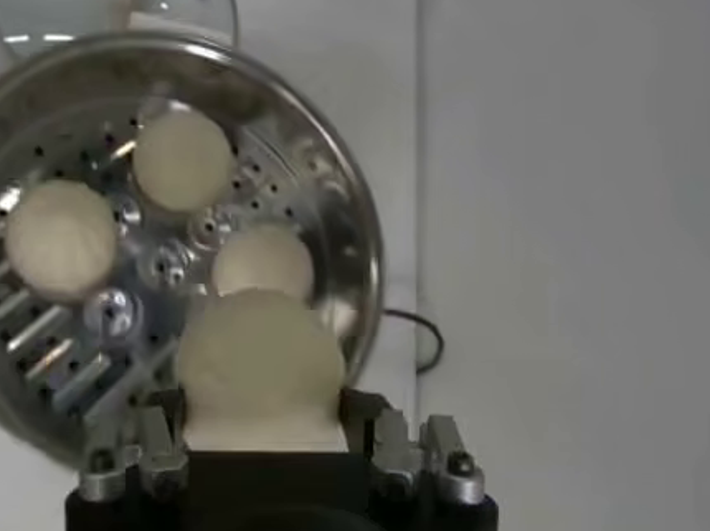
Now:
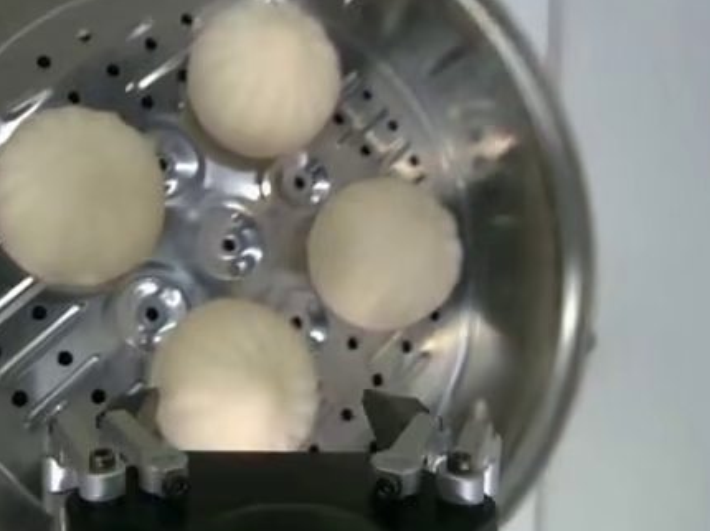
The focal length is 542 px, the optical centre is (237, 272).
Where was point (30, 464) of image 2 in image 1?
[31, 410]
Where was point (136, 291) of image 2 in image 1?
[98, 298]
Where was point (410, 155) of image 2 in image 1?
[285, 207]
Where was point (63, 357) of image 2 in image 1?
[50, 340]
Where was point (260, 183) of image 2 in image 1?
[182, 228]
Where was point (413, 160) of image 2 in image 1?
[288, 211]
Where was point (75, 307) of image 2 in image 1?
[57, 307]
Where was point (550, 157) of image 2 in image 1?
[360, 206]
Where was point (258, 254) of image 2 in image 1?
[181, 273]
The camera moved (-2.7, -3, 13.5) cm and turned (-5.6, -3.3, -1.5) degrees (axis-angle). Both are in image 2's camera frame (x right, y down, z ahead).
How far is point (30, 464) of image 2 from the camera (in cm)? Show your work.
Same point in image 1: (31, 410)
Lens distortion: small
Corrected for the turn = (31, 410) rotated by (5.6, 3.3, 1.5) degrees = (67, 348)
Disparity in y = 348 - 464 = -116 px
Pixels from centre = 348 - 272 = 76 px
Depth = (focal length * move down - pixels from centre * move ahead) / disparity = (542 * (-3) - 76 * 13.5) / (-116) = (-1626 - 1026) / (-116) = -2652 / (-116) = 22.9 cm
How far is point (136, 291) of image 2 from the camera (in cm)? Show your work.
Same point in image 1: (98, 298)
Lens distortion: small
Corrected for the turn = (98, 298) rotated by (5.6, 3.3, 1.5) degrees = (131, 242)
Disparity in y = 242 - 291 = -49 px
Pixels from centre = 242 - 272 = -30 px
Depth = (focal length * move down - pixels from centre * move ahead) / disparity = (542 * (-3) - (-30) * 13.5) / (-49) = (-1626 - (-405)) / (-49) = -1221 / (-49) = 24.9 cm
